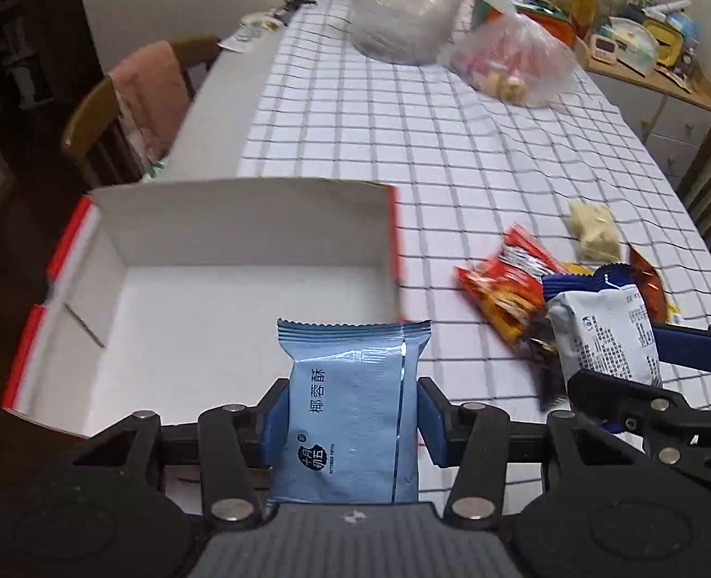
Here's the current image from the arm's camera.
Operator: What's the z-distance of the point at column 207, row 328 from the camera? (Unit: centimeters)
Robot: 36.0 centimeters
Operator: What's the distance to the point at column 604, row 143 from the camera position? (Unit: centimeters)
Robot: 57.6 centimeters
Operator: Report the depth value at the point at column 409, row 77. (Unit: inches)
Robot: 25.2 inches
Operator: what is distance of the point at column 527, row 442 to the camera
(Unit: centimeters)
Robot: 8.8 centimeters
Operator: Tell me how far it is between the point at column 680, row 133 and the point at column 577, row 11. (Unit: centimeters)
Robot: 47.0 centimeters
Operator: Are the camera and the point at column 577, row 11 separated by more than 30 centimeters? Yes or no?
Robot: Yes
